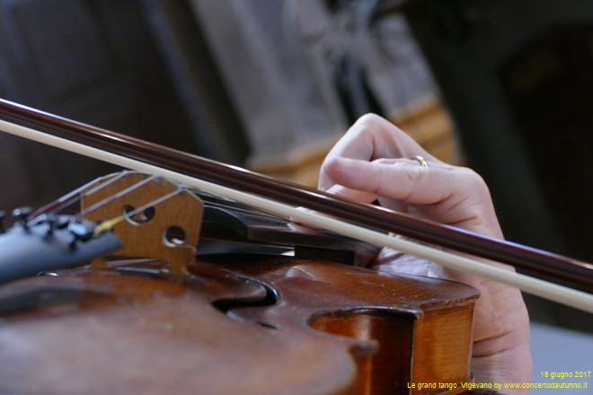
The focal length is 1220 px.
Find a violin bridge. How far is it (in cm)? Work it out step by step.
Pixel: (146, 217)
Endpoints: (84, 189), (197, 241)
Size in pixels = √((197 - 84)² + (241 - 189)²) = 124 px
Physical size ≈ 4.2 cm
Depth = focal length × physical size / size in pixels = 1220 × 4.2 / 124 = 41.3 cm
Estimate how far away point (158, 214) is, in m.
0.414
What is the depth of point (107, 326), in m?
0.358
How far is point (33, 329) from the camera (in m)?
0.354
